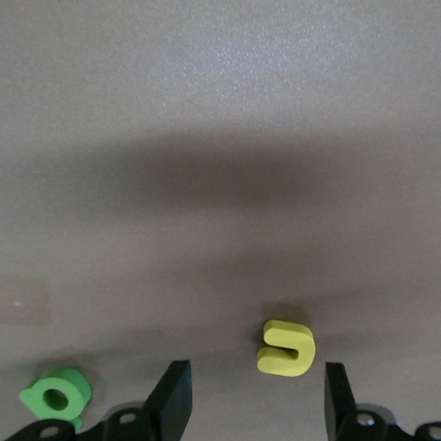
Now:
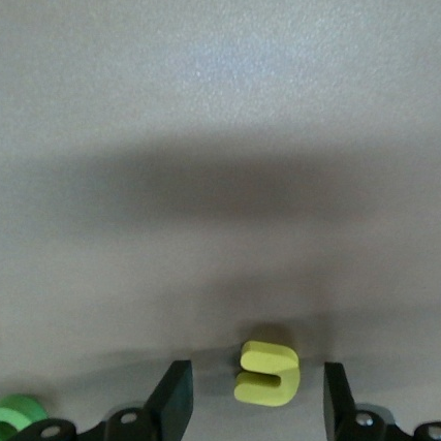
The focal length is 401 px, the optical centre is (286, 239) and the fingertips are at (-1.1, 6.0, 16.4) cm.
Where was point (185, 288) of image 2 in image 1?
[207, 270]
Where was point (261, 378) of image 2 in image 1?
[282, 352]
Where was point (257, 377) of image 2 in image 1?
[278, 351]
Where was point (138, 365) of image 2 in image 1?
[172, 340]
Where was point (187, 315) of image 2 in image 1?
[215, 296]
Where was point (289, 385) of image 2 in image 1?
[306, 358]
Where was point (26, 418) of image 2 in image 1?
[74, 387]
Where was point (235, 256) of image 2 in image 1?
[250, 240]
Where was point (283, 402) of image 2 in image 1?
[301, 372]
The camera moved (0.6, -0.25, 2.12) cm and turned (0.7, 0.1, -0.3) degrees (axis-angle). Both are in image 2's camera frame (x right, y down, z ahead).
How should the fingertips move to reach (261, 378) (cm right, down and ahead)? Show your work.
In image 1: (282, 352)
Lens distortion: small
Without the rotation = (282, 352) rotated by (-0.7, -0.1, 0.3) degrees = (281, 357)
Shift in y = 357 - 378 = -21 px
Pixels from centre = 357 - 239 = 118 px
Depth = (focal length * move down - pixels from centre * move ahead) / shift = (401 * (-0.25) - 118 * 2.12) / (-21) = (-100.25 - 250.16) / (-21) = -350.41 / (-21) = 16.7 cm
Right of the camera = (x - centre x) * depth / focal length = (261 - 286) * 16.7 / 401 = -1.0 cm
Down from the camera = (y - centre y) * depth / focal length = (378 - 239) * 16.7 / 401 = 5.8 cm
From the fingertips = (right, down, depth) - fingertips = (-1.0, 5.8, 16.7) - (-1.1, 6.0, 16.4) = (0.1, -0.2, 0.3) cm
Between the fingers? yes
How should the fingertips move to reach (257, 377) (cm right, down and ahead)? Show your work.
In image 1: (278, 351)
Lens distortion: small
Without the rotation = (278, 351) rotated by (-0.7, -0.1, 0.3) degrees = (277, 356)
Shift in y = 356 - 377 = -21 px
Pixels from centre = 356 - 239 = 117 px
Depth = (focal length * move down - pixels from centre * move ahead) / shift = (401 * (-0.25) - 117 * 2.12) / (-21) = (-100.25 - 248.04) / (-21) = -348.29 / (-21) = 16.6 cm
Right of the camera = (x - centre x) * depth / focal length = (257 - 286) * 16.6 / 401 = -1.2 cm
Down from the camera = (y - centre y) * depth / focal length = (377 - 239) * 16.6 / 401 = 5.7 cm
From the fingertips = (right, down, depth) - fingertips = (-1.2, 5.7, 16.6) - (-1.1, 6.0, 16.4) = (-0.1, -0.3, 0.2) cm
Between the fingers? yes
